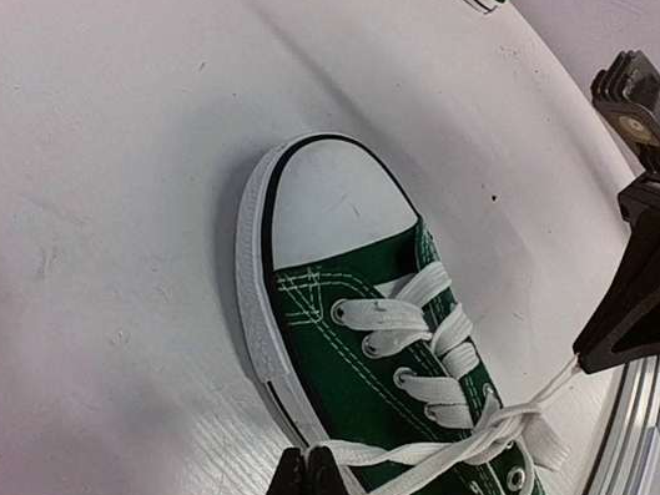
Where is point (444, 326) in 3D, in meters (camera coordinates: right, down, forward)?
(0.041, 0.028, 0.146)

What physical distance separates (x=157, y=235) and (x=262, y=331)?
59mm

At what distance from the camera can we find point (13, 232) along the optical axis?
132 millimetres

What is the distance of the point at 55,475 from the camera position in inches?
4.43

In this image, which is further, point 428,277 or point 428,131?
point 428,131

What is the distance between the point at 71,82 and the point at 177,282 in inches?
4.28

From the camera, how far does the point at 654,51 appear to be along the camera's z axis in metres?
0.407

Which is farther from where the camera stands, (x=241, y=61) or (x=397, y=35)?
(x=397, y=35)

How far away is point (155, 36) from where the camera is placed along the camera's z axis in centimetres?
19.3

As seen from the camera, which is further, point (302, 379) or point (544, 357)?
point (544, 357)

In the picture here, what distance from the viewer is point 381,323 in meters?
0.140

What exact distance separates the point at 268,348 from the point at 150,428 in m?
0.054

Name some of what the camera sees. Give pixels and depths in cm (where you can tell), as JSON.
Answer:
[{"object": "knot", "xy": [503, 422], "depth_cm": 12.5}, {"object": "lace strand", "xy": [422, 456]}]

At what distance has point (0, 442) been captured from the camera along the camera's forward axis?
10.6 centimetres

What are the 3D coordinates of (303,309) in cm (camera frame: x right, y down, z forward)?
(-0.9, 2.2, 14.7)

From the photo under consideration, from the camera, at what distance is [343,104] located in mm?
240

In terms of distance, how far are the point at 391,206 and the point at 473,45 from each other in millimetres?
282

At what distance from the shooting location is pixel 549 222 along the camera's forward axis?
312mm
